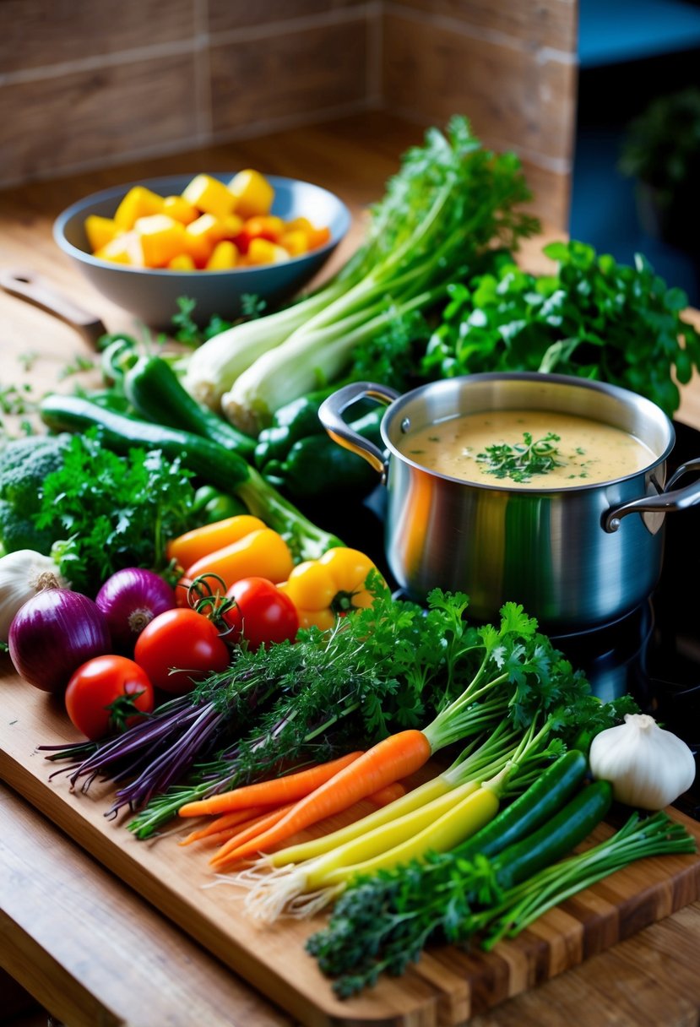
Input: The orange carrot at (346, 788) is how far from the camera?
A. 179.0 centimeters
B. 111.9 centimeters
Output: B
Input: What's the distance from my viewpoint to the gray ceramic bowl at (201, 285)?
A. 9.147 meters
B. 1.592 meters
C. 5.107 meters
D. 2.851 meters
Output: B
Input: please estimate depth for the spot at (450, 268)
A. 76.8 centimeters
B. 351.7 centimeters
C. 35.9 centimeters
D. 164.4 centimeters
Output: D
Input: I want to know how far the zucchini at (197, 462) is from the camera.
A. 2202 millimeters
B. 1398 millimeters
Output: B
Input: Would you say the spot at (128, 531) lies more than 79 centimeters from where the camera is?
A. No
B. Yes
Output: B
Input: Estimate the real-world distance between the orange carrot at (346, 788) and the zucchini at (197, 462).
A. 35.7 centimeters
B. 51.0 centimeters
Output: A
